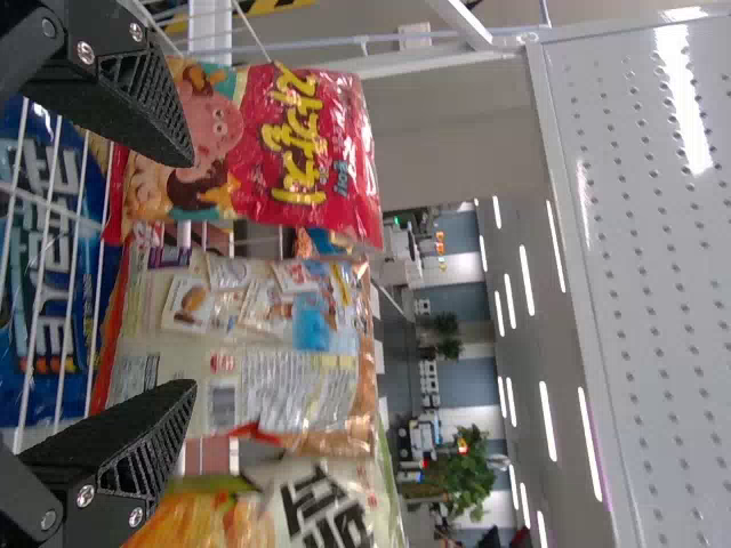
farther item, the spot at <53, 506> vs the spot at <248, 369>: spot at <248, 369>
d(the beige bag located at <246, 331>, the red bag located at <263, 150>) (cm): 14.1
camera depth of the spot at <589, 279> (cm): 35.7
the red bag located at <263, 150> z-depth (cm): 34.8
camera depth of the beige bag located at <246, 331> (cm): 31.0
